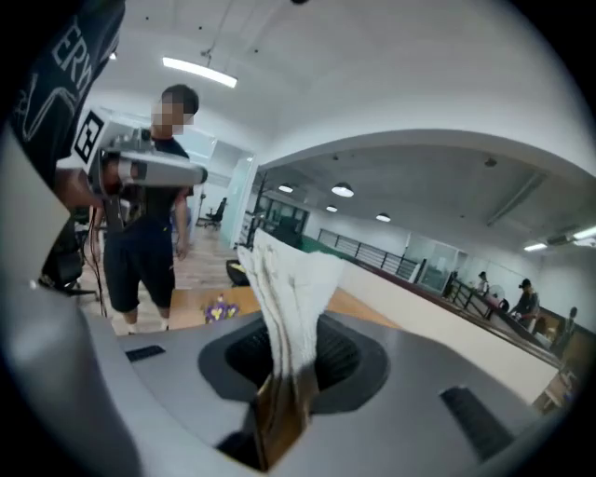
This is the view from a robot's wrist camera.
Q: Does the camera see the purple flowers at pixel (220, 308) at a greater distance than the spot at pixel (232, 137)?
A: no
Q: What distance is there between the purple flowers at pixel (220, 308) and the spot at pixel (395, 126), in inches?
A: 63.8 inches
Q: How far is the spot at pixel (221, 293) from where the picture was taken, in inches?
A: 22.7 inches
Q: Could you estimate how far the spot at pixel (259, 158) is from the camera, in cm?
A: 292.0 centimeters
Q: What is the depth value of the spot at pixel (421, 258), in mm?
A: 4838 millimeters
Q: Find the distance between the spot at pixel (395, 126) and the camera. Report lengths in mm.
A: 859 millimeters
